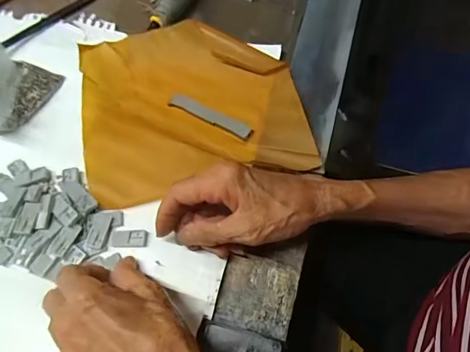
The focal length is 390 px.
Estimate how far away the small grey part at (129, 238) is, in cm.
31.0
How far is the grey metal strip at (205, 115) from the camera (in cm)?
35.6
